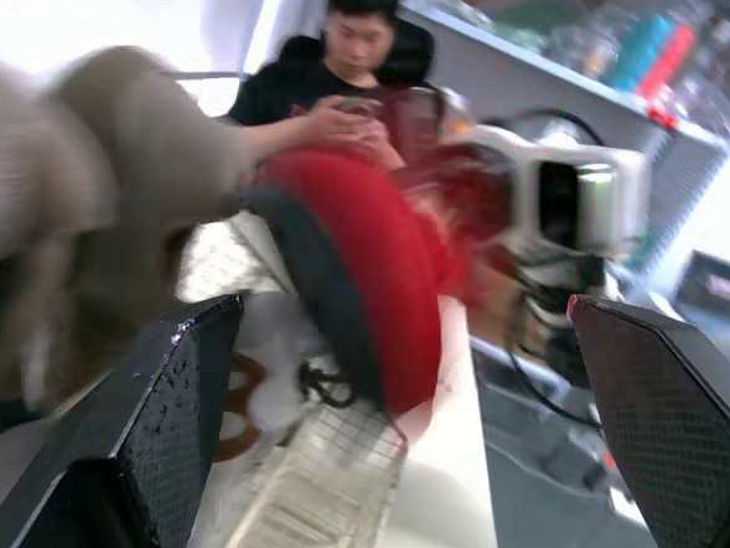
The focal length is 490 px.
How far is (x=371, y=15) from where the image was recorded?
0.99 metres

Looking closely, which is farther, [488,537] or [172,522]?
[488,537]

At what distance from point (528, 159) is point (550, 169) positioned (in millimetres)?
11

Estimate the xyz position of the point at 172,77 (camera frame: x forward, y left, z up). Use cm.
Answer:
(17.5, 6.9, 7.1)

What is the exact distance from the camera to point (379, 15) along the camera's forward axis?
0.99 meters

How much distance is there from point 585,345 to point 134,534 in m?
0.08

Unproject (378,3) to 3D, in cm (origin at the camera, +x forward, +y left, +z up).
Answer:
(97.5, -2.8, 54.2)

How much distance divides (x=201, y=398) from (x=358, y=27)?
1049mm

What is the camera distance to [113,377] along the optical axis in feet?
0.22

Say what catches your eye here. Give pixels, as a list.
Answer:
- seated person (345, 87)

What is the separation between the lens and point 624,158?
216mm

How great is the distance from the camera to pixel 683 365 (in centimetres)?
6.9

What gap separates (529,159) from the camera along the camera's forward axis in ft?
0.76

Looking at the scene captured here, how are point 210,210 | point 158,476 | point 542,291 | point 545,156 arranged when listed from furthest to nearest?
point 542,291 > point 545,156 > point 210,210 > point 158,476

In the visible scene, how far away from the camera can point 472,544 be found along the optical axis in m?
0.40

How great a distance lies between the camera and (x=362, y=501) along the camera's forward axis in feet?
1.24

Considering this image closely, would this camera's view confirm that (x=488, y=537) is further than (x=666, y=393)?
Yes
